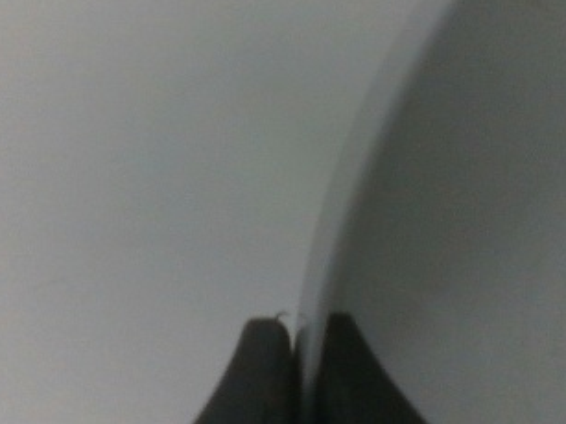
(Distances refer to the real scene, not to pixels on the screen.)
### How far are pixel [244, 56] and pixel [528, 120] from each other? Answer in a sentence.
They're about 76 millimeters apart.

### Pixel [244, 56]: less than 270 millimeters from camera?
Yes

### Tell me which of pixel [504, 11] and pixel [56, 10] is more distant from the lens. Tell me briefly.
Farther: pixel [56, 10]

### pixel [528, 120] further than 91 millimeters from cam
Yes

### How distant is pixel [506, 157] from pixel [504, 11]? Tell me briefly.
Just about 22 millimeters.

### By what amount is pixel [406, 32] deeper than pixel [506, 157]? Tell me briefly.
Approximately 60 millimeters.

### How far off is pixel [297, 56] from whoever took this picture? Answer in a sentence.
It's about 184 millimeters away.

